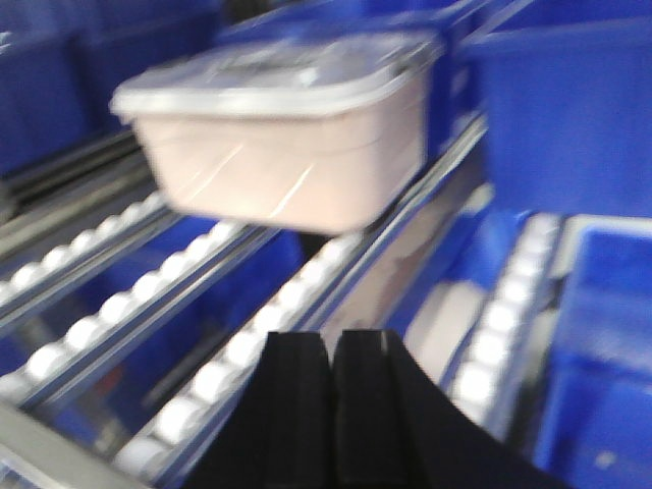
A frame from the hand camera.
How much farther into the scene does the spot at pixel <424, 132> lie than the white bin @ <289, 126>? approximately 125 mm
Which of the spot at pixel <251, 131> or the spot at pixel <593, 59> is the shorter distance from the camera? the spot at pixel <593, 59>
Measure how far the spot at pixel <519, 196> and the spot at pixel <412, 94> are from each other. approximately 146 mm
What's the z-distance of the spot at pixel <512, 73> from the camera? approximately 441 mm
